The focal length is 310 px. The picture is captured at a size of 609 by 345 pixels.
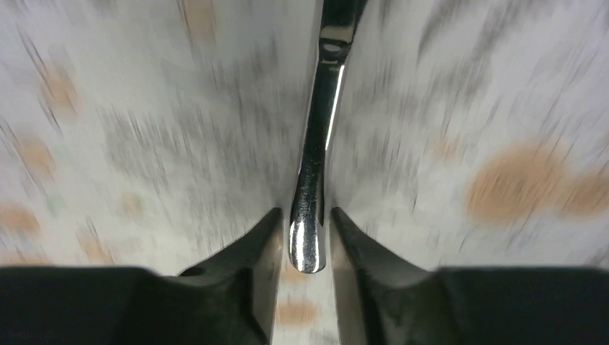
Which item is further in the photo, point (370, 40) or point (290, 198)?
point (290, 198)

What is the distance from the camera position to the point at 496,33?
0.11m

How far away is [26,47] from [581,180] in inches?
9.22

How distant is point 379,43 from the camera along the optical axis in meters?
0.11

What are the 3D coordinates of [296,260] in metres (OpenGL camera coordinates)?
(-0.005, -0.044, -0.160)

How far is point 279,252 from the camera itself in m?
0.13

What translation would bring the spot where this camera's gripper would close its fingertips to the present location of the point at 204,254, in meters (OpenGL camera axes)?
(-0.053, -0.023, -0.013)

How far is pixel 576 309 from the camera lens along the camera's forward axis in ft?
0.10

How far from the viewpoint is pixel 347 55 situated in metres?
0.11

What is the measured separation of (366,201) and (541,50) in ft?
0.29

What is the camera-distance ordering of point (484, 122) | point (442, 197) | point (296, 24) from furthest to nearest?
1. point (442, 197)
2. point (484, 122)
3. point (296, 24)

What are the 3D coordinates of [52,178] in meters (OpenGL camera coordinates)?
(-0.112, -0.001, -0.135)

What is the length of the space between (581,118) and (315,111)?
0.11m

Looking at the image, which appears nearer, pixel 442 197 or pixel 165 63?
pixel 165 63

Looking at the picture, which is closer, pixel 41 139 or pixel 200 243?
pixel 41 139

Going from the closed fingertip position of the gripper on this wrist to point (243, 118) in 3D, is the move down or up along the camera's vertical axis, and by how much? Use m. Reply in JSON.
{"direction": "up", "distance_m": 0.041}

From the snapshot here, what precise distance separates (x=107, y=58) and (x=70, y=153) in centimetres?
4.7

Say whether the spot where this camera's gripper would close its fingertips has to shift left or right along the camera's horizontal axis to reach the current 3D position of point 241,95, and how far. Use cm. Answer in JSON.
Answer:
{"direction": "left", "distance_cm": 2.4}

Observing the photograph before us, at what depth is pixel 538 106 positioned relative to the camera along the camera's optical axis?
0.12 m

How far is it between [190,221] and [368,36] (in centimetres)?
11.4

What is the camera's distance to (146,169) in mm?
134

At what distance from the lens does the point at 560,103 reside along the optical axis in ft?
0.41

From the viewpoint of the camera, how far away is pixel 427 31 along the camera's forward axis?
0.11 meters

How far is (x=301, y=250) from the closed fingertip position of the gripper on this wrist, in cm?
2.1

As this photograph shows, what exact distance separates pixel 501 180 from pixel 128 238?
0.600 feet

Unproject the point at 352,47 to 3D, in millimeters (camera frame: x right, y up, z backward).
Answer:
(16, 46, -110)

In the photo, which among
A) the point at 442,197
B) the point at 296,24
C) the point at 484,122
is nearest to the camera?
the point at 296,24
